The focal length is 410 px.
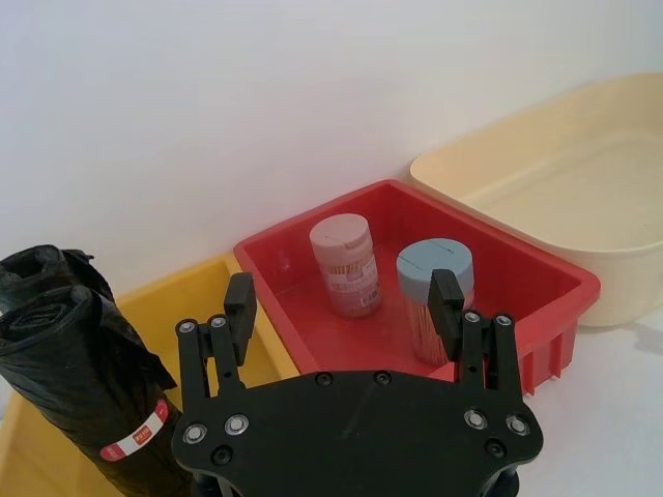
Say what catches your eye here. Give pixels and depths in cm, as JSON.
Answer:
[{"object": "garbage bag", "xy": [78, 363], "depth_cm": 17.3}]

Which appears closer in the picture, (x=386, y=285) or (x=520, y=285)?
(x=520, y=285)

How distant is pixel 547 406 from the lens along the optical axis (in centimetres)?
27.8

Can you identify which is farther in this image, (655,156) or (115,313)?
(655,156)

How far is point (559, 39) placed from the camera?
0.51m

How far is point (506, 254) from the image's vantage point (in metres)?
0.31

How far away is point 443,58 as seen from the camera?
0.44 meters

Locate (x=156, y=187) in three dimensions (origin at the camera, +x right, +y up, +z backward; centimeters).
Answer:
(-14.6, 5.2, -34.1)

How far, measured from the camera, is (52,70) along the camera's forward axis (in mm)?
285

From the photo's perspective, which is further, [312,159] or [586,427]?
[312,159]

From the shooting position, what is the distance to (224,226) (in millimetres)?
381

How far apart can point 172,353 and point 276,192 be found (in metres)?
0.18

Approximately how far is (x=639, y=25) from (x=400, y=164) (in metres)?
0.42

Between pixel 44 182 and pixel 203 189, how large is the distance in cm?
11.8

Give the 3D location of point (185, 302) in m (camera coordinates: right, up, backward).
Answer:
(-0.135, -0.049, -0.380)

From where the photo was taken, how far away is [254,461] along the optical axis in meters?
0.10

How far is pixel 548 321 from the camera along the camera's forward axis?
0.24 meters

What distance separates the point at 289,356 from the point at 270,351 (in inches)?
0.58
